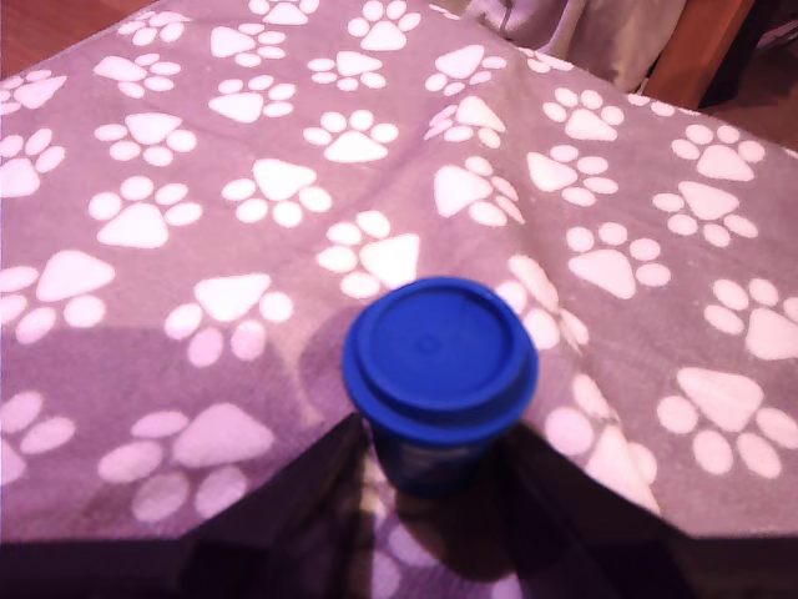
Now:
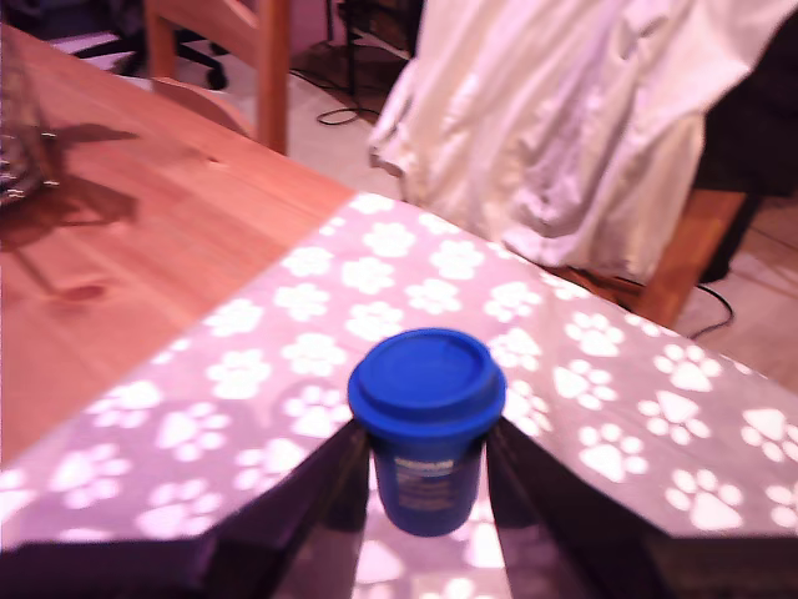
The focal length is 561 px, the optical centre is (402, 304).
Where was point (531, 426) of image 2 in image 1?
[492, 219]
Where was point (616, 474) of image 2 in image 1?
[624, 288]
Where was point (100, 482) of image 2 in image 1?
out of view
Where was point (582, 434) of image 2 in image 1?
[572, 238]
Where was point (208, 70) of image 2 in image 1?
out of view
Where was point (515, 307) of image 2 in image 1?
[469, 76]
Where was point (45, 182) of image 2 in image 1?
out of view
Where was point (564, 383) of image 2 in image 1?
[542, 174]
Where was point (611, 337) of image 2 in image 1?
[608, 118]
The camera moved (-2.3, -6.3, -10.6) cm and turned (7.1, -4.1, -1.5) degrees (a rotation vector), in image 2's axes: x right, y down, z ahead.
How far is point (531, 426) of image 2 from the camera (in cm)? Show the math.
In image 1: (492, 219)
Lens distortion: small
With the camera's turn undone = (492, 219) rotated by (-7.1, 4.1, 1.5) degrees = (534, 291)
Parallax in y = 291 - 426 = -135 px
Pixels from centre = 291 - 304 = -13 px
Depth = (focal length * move down - pixels from centre * move ahead) / parallax = (561 * (-6.3) - (-13) * (-10.6)) / (-135) = (-3534.3 - 137.8) / (-135) = -3672.1 / (-135) = 27.2 cm
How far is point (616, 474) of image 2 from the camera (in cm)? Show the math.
In image 1: (624, 288)
Lens distortion: small
With the camera's turn undone = (624, 288) rotated by (-7.1, 4.1, 1.5) degrees = (673, 365)
Parallax in y = 365 - 474 = -109 px
Pixels from centre = 365 - 304 = 61 px
Depth = (focal length * move down - pixels from centre * move ahead) / parallax = (561 * (-6.3) - 61 * (-10.6)) / (-109) = (-3534.3 - (-646.6)) / (-109) = -2887.7 / (-109) = 26.5 cm
